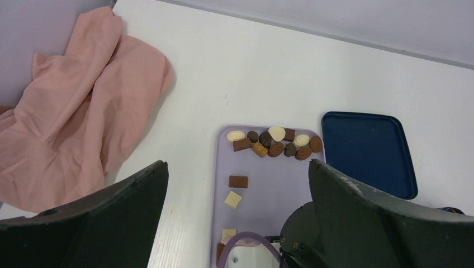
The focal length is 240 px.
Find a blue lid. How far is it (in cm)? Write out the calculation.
Location: (369, 153)
Endpoints: (324, 151), (411, 158)
Size in the image = √((411 - 324)² + (158 - 151)²) = 87 px
Actual size ≈ 19.0 cm
Depth = focal length · actual size / size in the image = 240 · 19.0 / 87 = 52.4 cm
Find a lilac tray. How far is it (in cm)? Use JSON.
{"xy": [274, 187], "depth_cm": 46.3}
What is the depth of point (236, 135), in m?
0.483
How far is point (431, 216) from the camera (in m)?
0.064
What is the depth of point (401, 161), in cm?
50.9
